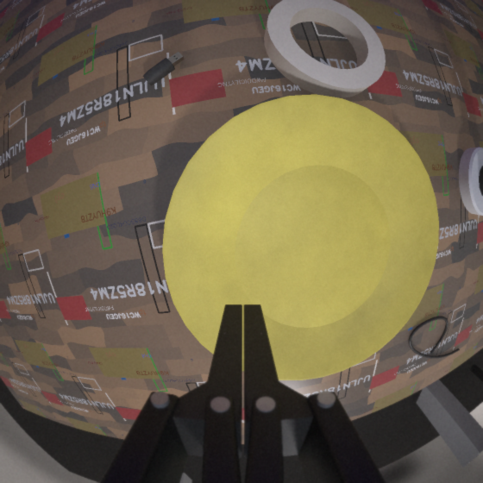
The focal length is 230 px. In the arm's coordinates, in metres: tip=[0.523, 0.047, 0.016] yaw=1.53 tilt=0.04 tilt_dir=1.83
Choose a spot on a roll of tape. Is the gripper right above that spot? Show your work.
Roll of tape: at (309, 67)
Spot straight below the gripper: (239, 265)
Error right in the picture ≈ 0.056 m
Error up in the picture ≈ 0.167 m
Picture right, in the arm's axes = (cos(yaw), sin(yaw)) = (cos(1.53), sin(1.53)) = (0.041, 0.999)
Picture up, in the arm's axes = (-sin(yaw), cos(yaw)) = (-0.999, 0.041)
Move = error right × picture right + error up × picture up = 0.056 × (0.041, 0.999) + 0.167 × (-0.999, 0.041) = (-0.165, 0.063) m
Target = tip + move = (0.523, 0.047) + (-0.165, 0.063) = (0.358, 0.110) m
Distance to move = √((-0.165)² + 0.063²) = 0.177 m
Lined up (within 0.02 m)? 0.177 ≥ 0.02, so no
